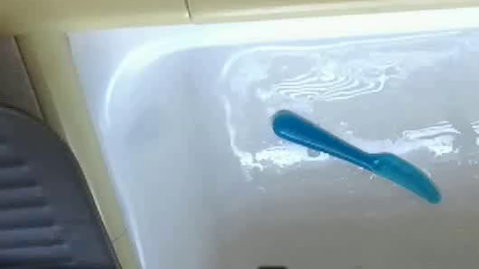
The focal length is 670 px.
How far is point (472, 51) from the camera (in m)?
0.545
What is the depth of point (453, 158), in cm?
60.4
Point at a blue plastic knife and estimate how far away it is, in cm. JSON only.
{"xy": [358, 156], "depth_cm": 59.6}
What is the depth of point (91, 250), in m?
0.374
